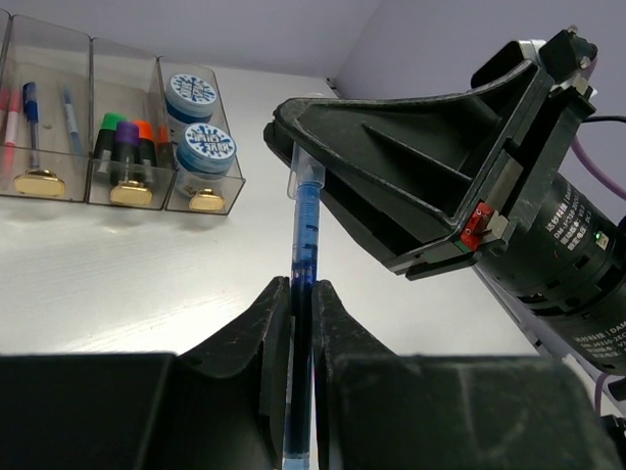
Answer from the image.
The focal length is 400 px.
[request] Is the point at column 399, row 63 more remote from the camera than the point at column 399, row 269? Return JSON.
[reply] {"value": true}
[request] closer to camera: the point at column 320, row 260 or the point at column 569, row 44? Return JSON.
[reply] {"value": "point at column 569, row 44"}
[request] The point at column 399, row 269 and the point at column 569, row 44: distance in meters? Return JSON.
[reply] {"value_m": 0.15}
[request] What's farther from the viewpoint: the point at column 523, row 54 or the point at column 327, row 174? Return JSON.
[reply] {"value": "point at column 523, row 54"}
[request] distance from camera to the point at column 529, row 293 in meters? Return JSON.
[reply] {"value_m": 0.19}
